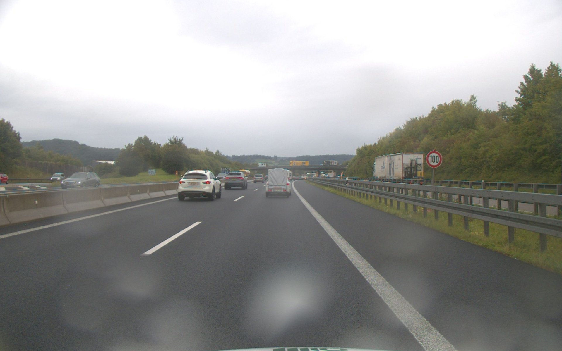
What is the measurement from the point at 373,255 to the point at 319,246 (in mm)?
1375

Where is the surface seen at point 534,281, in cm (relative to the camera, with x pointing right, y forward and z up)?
(365, 695, -153)

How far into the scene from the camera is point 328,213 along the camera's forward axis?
1873 cm

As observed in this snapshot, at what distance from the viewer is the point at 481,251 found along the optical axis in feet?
31.9

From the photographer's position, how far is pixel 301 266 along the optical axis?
789 cm

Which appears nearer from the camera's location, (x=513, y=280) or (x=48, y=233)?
(x=513, y=280)

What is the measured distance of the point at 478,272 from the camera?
296 inches

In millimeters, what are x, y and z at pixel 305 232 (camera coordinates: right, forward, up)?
(519, 12385, -1490)

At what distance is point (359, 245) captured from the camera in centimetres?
1011

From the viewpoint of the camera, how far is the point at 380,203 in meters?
23.5

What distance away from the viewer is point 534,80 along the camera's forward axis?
168 feet

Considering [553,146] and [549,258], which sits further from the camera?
[553,146]

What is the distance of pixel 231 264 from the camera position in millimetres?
8052

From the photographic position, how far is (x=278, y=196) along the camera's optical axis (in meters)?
30.5

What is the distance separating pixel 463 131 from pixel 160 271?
66.9 m

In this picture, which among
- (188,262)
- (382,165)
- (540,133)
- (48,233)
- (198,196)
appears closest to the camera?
(188,262)

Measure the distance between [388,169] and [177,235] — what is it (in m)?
55.0

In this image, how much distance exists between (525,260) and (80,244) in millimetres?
8779

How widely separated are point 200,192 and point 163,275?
59.8 feet

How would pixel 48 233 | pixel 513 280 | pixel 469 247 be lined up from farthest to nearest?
pixel 48 233 > pixel 469 247 > pixel 513 280

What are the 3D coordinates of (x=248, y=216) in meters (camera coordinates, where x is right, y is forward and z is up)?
(-1.33, 16.89, -1.50)

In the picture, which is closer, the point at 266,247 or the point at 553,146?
the point at 266,247

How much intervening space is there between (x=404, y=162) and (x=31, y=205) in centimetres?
4578
